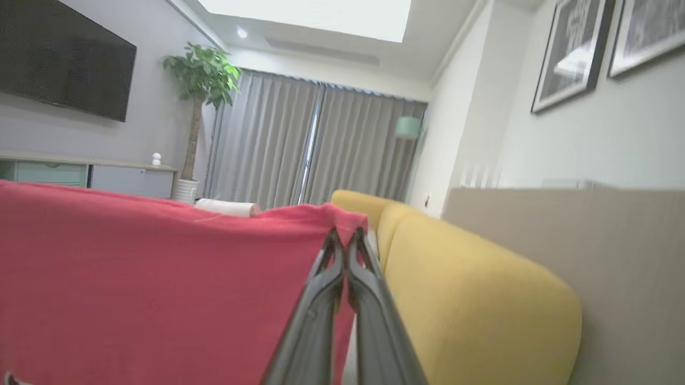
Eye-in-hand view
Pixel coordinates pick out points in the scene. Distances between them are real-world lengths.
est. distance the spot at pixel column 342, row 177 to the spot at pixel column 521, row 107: 2.4 m.
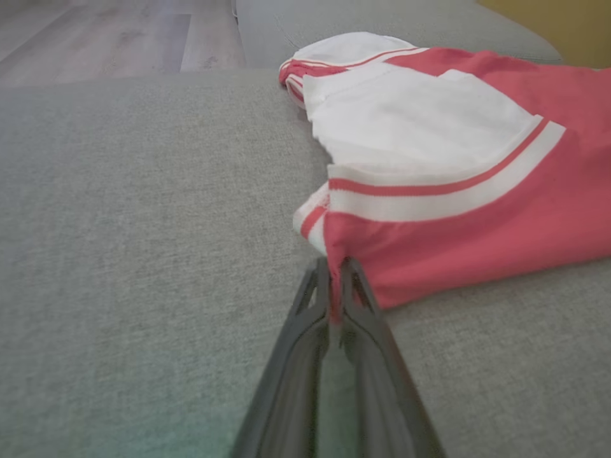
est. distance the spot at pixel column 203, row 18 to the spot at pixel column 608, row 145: 2.2 m.
